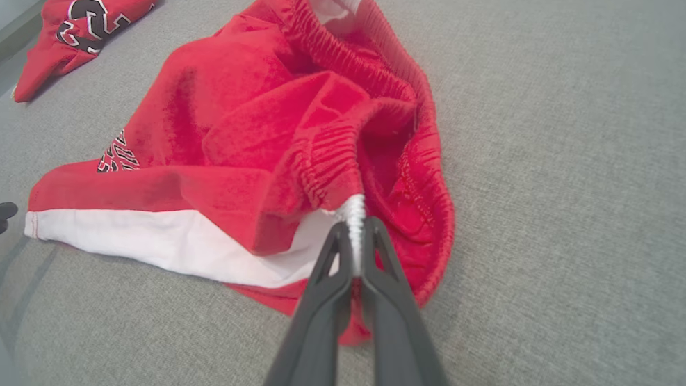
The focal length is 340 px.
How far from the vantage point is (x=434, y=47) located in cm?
22.3

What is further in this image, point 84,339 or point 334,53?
point 84,339

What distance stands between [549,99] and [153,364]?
23.9 centimetres

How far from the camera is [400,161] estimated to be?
150 mm

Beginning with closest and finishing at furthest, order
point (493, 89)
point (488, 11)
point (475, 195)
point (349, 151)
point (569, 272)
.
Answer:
point (349, 151)
point (569, 272)
point (475, 195)
point (493, 89)
point (488, 11)

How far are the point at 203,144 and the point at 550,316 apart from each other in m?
0.163

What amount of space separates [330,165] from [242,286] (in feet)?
0.312

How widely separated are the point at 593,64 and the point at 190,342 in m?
0.256

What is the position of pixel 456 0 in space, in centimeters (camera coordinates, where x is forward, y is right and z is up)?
(25.4, 8.8, 14.9)

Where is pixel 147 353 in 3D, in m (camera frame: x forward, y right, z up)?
(0.176, -0.096, -0.079)

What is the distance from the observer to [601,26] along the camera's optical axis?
0.199 metres

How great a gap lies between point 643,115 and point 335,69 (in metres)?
0.149

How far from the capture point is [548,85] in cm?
18.0

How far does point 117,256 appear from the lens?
210 millimetres

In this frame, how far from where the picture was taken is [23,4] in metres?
1.283

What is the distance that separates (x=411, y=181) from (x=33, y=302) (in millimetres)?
256

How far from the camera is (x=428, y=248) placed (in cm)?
13.8

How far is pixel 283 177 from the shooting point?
0.112 m

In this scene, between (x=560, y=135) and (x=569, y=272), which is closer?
(x=569, y=272)

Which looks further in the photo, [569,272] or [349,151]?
[569,272]

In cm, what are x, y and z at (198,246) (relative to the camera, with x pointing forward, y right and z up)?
(17.9, -7.3, -2.7)

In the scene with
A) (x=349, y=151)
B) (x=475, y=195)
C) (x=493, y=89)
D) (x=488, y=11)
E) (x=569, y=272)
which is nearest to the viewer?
(x=349, y=151)

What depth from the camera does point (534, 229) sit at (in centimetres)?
14.2
